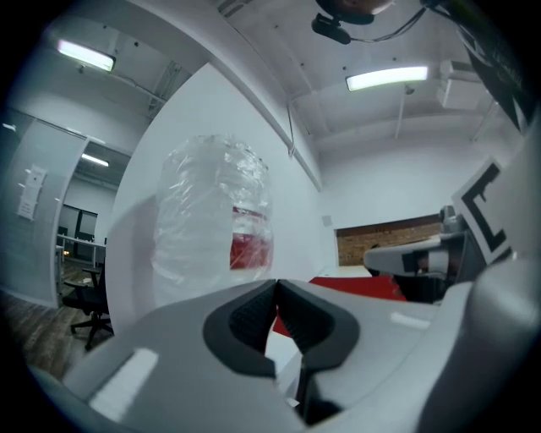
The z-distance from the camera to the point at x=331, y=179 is two hundred nine centimetres.
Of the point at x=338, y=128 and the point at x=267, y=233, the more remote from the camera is the point at x=338, y=128.
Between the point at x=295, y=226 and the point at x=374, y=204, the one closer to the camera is the point at x=295, y=226.
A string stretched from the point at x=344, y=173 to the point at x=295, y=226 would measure one hundred sixty-six centimetres.
